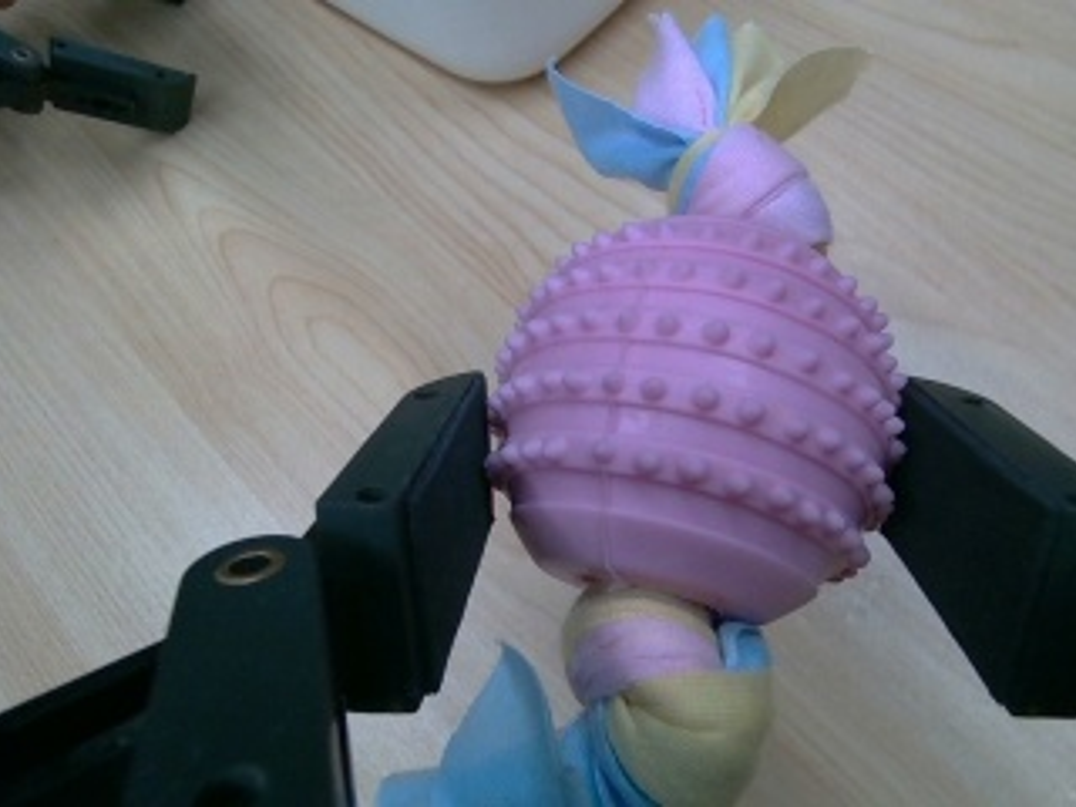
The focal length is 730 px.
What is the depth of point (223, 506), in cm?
20.8
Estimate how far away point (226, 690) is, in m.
0.05
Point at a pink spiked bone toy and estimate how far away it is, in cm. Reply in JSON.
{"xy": [694, 401], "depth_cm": 7.7}
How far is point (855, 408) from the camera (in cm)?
8.4
